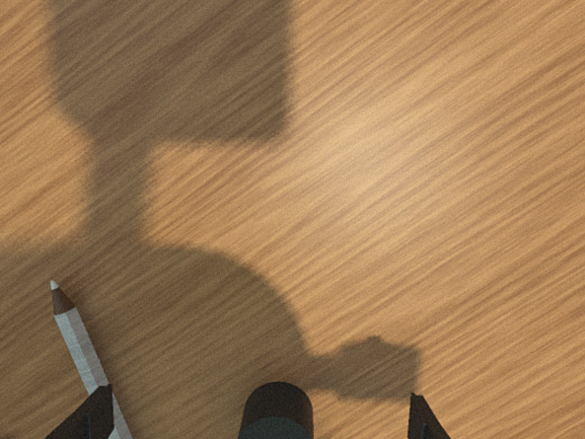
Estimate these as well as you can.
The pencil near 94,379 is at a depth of 168 millimetres.
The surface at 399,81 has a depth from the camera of 154 millimetres.
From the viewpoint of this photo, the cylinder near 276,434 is 155 millimetres away.
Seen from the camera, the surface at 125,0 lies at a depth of 151 millimetres.
